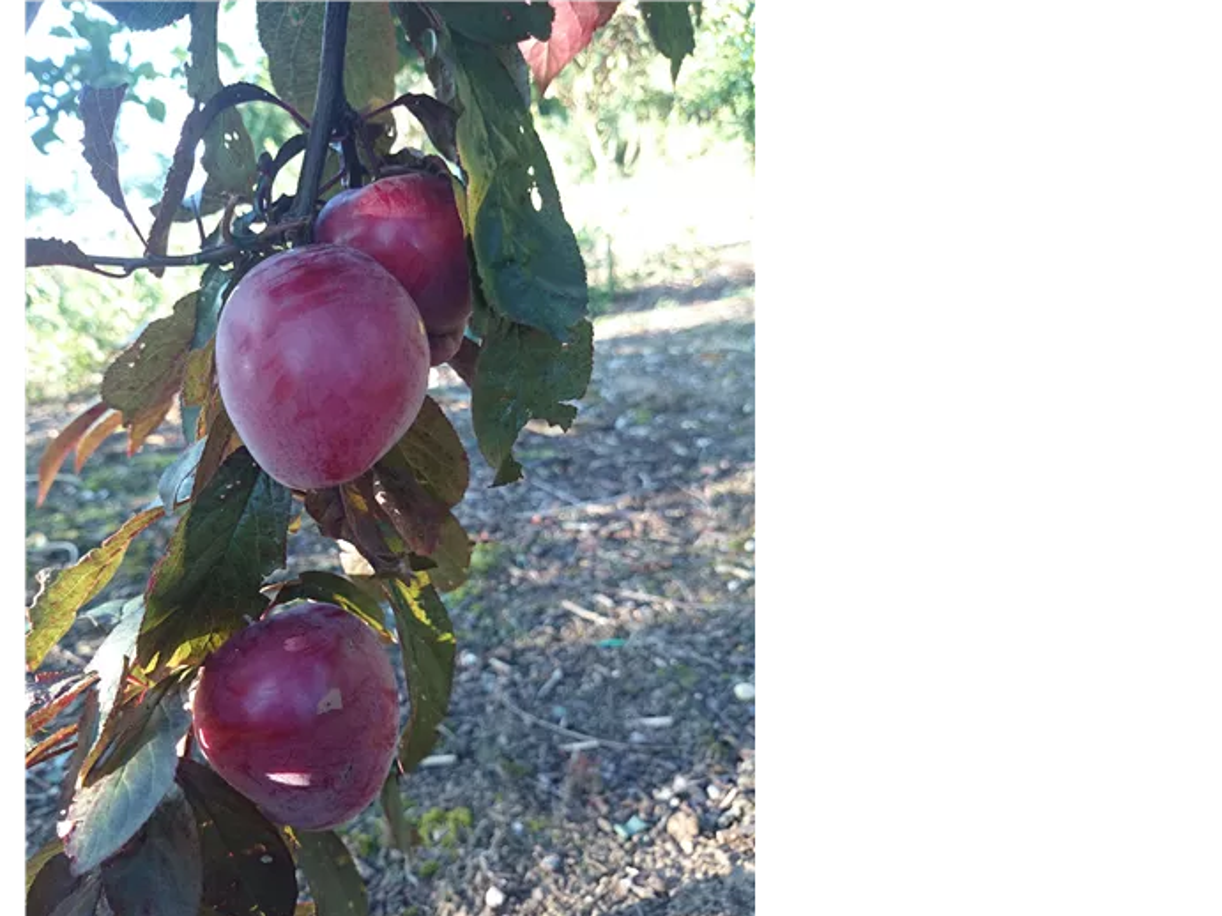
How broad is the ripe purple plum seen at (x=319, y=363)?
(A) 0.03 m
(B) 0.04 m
(B)
